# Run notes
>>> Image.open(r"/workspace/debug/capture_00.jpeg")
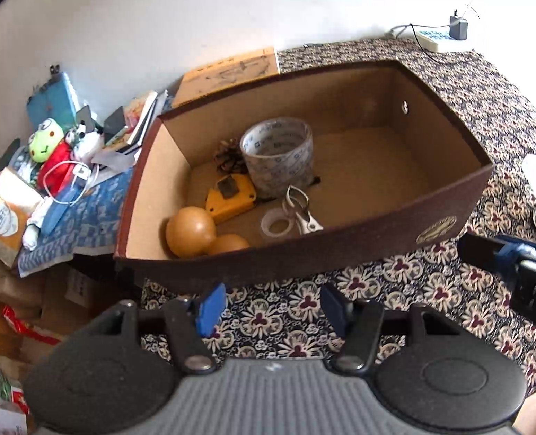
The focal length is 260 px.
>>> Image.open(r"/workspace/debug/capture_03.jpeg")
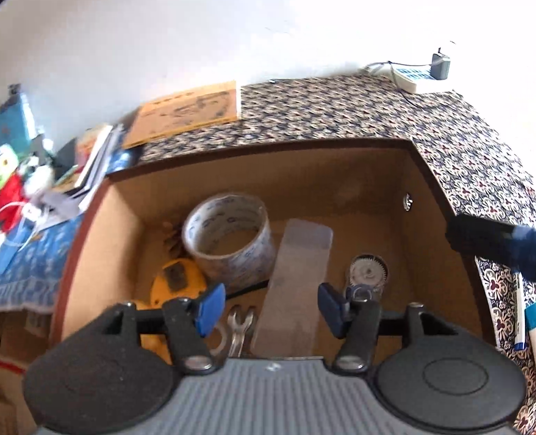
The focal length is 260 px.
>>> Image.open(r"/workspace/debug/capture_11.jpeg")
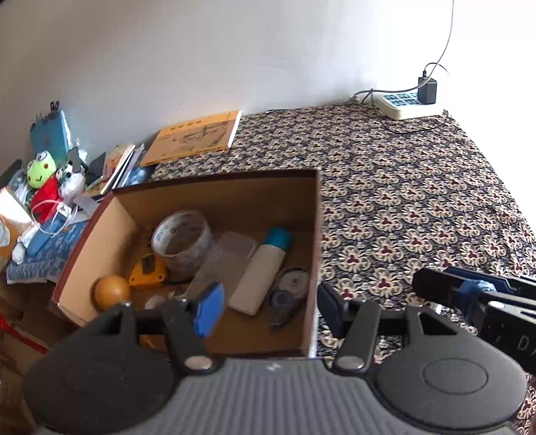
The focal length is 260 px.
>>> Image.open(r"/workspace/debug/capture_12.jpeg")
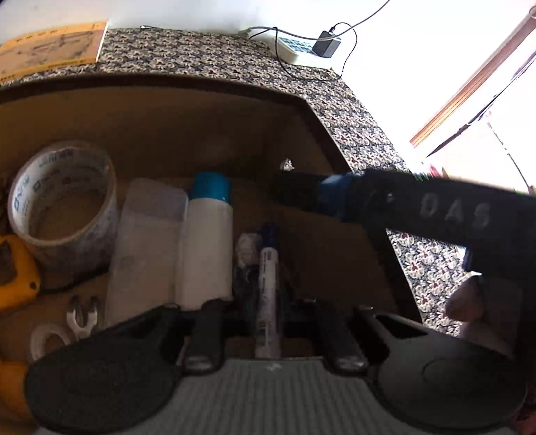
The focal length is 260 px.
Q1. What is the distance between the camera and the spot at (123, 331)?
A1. 2.7 inches

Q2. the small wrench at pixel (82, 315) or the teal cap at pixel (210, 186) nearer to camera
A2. the small wrench

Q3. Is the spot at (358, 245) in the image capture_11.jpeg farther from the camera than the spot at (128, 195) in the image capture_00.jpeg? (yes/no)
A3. yes

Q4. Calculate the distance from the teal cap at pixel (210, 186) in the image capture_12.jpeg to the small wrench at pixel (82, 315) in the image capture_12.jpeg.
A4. 5.7 inches

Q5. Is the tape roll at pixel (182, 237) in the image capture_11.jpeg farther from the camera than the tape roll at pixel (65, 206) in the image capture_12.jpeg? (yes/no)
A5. yes

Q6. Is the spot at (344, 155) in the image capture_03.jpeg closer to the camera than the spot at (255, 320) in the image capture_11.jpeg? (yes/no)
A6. yes

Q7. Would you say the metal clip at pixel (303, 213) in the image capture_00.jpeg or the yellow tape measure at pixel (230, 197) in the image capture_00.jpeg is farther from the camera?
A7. the yellow tape measure

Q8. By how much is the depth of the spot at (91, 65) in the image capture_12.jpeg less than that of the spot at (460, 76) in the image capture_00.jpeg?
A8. 3.9 inches

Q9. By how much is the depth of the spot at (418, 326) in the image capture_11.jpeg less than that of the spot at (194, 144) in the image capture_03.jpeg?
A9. 14.0 inches

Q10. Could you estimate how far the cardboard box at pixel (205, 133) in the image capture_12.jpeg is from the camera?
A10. 7.7 inches

